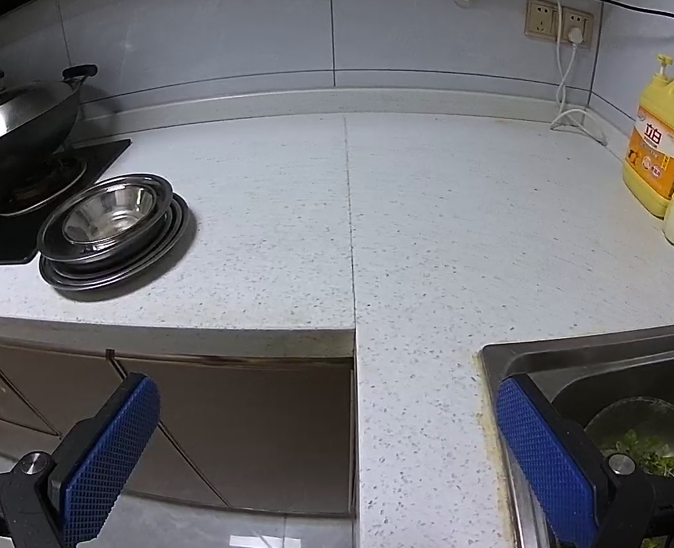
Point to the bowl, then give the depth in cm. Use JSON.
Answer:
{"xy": [112, 215], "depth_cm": 45.3}

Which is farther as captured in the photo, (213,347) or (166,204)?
(166,204)

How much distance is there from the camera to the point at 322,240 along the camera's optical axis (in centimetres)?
43.3

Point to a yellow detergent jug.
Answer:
[664, 143]

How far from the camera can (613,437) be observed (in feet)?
1.055

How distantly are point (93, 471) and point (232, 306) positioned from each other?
295 mm

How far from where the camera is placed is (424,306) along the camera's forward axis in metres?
0.358

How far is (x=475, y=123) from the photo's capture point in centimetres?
70.2

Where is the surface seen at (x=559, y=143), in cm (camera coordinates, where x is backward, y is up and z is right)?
(-65.2, 24.4, 42.6)

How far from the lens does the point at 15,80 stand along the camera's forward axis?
631mm

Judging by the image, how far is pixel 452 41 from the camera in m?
0.652

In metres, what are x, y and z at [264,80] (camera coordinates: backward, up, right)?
(-0.707, 0.375, -0.138)

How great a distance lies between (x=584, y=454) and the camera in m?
0.069

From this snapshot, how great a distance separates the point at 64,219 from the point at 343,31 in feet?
1.868

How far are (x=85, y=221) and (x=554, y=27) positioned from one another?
34.92 inches

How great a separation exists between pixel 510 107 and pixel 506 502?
2.432ft

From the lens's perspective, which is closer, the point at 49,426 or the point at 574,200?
the point at 574,200

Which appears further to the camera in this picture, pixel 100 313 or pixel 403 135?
pixel 403 135

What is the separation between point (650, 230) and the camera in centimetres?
44.6
